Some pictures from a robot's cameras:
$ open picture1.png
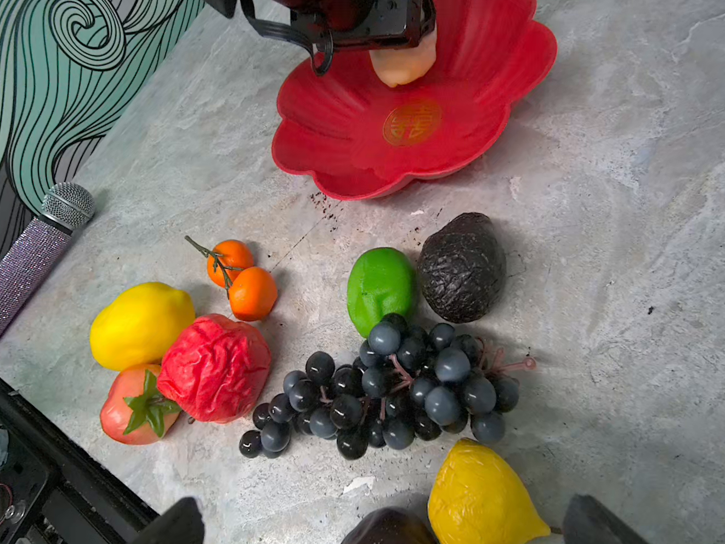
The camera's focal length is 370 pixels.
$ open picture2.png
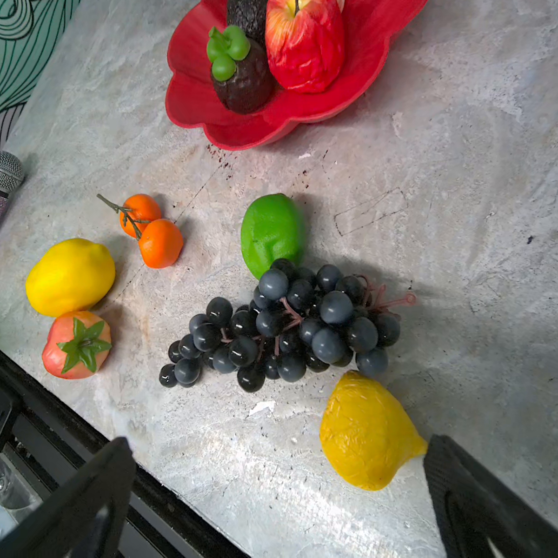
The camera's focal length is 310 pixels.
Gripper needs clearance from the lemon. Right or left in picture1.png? left
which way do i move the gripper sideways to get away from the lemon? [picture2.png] left
